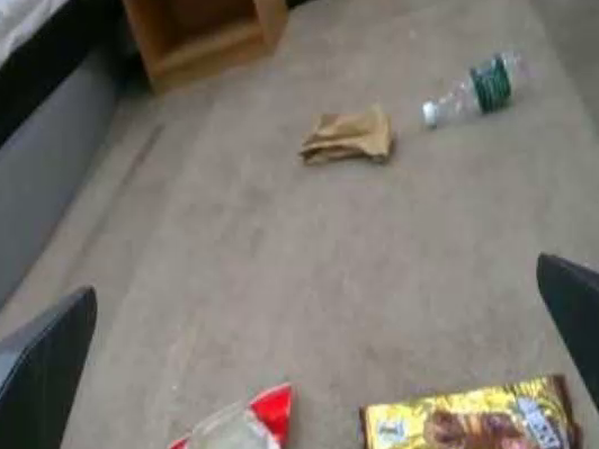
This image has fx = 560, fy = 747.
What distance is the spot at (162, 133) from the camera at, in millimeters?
~1478 millimeters
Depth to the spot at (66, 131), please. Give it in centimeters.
~140.5 centimeters
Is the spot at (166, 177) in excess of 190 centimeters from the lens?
nope
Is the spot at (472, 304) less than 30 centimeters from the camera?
nope
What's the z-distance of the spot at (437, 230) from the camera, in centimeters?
~81.6 centimeters
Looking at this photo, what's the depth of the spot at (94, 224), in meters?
~1.229 meters
